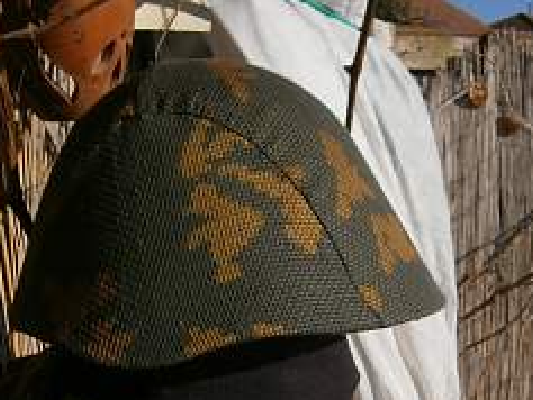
From the lens, the green drawstring cord near column 306, row 1 is about 5 ft away.
The camouflage helmet cover near column 210, row 223 lies at roughly 3 ft from the camera.
Measured point to point, the spot at column 106, row 167 and the green drawstring cord near column 306, row 1 are 2 ft apart.
From the viewpoint of this photo, the spot at column 106, row 167 is 3 ft away.
From the lens, the spot at column 475, row 264 is about 7 ft away.
When the spot at column 302, row 55 and the spot at column 468, row 97 are compared by camera distance, the farther is the spot at column 468, row 97.
